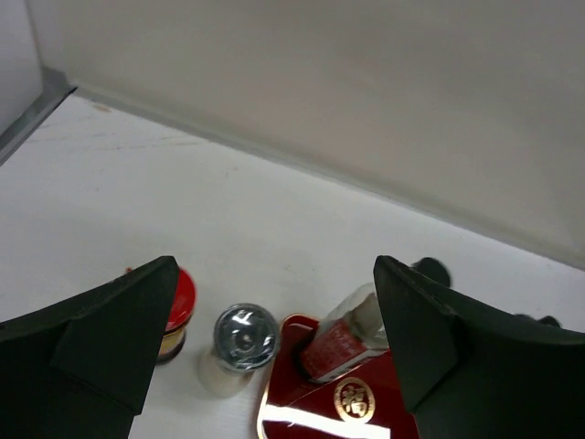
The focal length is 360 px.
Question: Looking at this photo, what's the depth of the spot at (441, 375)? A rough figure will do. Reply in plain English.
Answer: Estimated at 9 cm.

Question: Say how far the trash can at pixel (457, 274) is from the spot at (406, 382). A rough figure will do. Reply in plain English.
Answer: I can't tell, because I don't see any trash can.

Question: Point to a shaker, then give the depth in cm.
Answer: (239, 341), 31 cm

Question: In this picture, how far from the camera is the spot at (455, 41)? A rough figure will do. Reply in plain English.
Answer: Around 47 cm.

